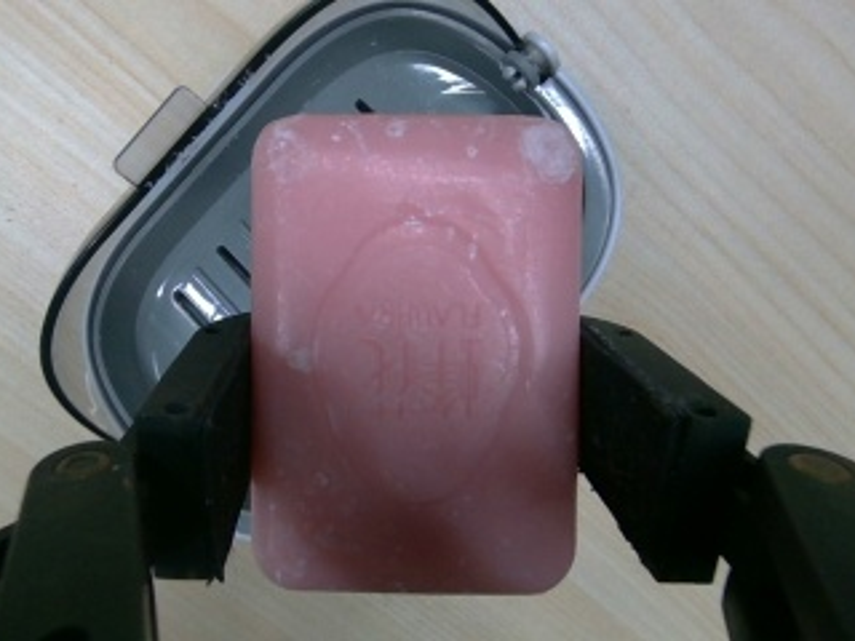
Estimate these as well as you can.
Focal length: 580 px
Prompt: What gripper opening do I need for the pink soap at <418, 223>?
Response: That'd be about 0.049 m.

